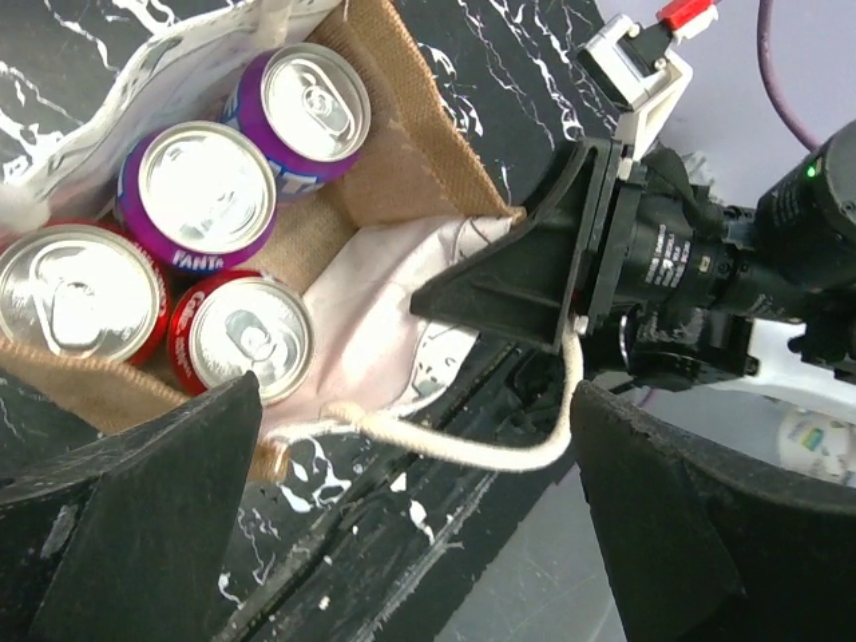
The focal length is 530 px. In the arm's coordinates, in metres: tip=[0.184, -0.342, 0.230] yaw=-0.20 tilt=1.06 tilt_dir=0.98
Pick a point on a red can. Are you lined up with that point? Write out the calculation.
Red can: at (236, 324)
Going straight down, the gripper lands at: (292, 379)
Gap right in the picture ≈ -0.024 m
Gap up in the picture ≈ 0.023 m
Picture right, in the arm's axes = (cos(yaw), sin(yaw)) = (cos(-0.20), sin(-0.20)) = (0.980, -0.199)
Picture up, in the arm's axes = (-sin(yaw), cos(yaw)) = (0.199, 0.980)
Move = gap right × picture right + gap up × picture up = -0.024 × (0.980, -0.199) + 0.023 × (0.199, 0.980) = (-0.019, 0.027) m
Target = tip + move = (0.184, -0.342) + (-0.019, 0.027) = (0.165, -0.315) m
Length of the move = √((-0.019)² + 0.027²) = 0.033 m
Lined up (within 0.02 m)? 0.033 ≥ 0.02, so no
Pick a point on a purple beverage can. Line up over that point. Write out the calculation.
Purple beverage can: at (197, 187)
Going straight down, the gripper lands at: (292, 379)
Gap right in the picture ≈ -0.041 m
Gap up in the picture ≈ 0.077 m
Picture right, in the arm's axes = (cos(yaw), sin(yaw)) = (cos(-0.20), sin(-0.20)) = (0.980, -0.199)
Picture up, in the arm's axes = (-sin(yaw), cos(yaw)) = (0.199, 0.980)
Move = gap right × picture right + gap up × picture up = -0.041 × (0.980, -0.199) + 0.077 × (0.199, 0.980) = (-0.025, 0.084) m
Target = tip + move = (0.184, -0.342) + (-0.025, 0.084) = (0.159, -0.258) m
Length of the move = √((-0.025)² + 0.084²) = 0.088 m
Lined up before the move (within 0.02 m)? 0.088 ≥ 0.02, so no
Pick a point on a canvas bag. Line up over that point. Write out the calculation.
Canvas bag: at (415, 187)
Going straight down, the gripper lands at: (292, 379)
Gap right in the picture ≈ 0.067 m
Gap up in the picture ≈ 0.098 m
Picture right, in the arm's axes = (cos(yaw), sin(yaw)) = (cos(-0.20), sin(-0.20)) = (0.980, -0.199)
Picture up, in the arm's axes = (-sin(yaw), cos(yaw)) = (0.199, 0.980)
Move = gap right × picture right + gap up × picture up = 0.067 × (0.980, -0.199) + 0.098 × (0.199, 0.980) = (0.085, 0.083) m
Target = tip + move = (0.184, -0.342) + (0.085, 0.083) = (0.269, -0.259) m
Length of the move = √(0.085² + 0.083²) = 0.119 m
Lined up before the move (within 0.02 m)? 0.119 ≥ 0.02, so no
